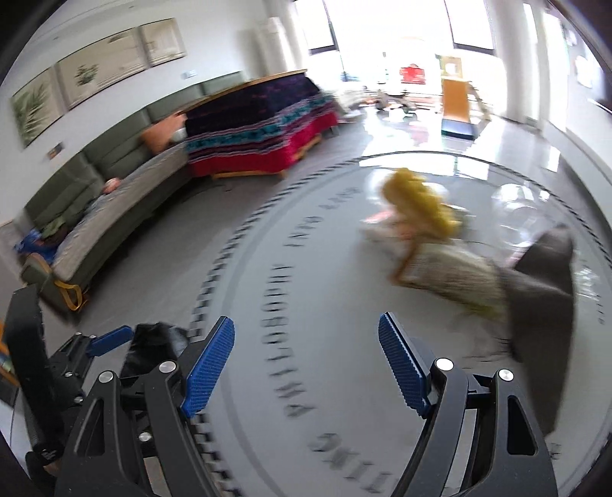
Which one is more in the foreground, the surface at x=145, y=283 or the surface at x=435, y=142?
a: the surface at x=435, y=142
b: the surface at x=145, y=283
b
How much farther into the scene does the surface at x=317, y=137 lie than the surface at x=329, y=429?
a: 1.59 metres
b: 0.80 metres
a
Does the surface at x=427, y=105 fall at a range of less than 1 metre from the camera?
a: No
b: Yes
a
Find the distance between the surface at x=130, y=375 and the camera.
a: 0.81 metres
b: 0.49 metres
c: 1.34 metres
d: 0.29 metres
b
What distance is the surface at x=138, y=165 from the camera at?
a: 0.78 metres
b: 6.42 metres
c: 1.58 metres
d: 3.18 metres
c
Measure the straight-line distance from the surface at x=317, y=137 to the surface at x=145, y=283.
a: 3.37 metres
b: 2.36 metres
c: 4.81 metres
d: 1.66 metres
d
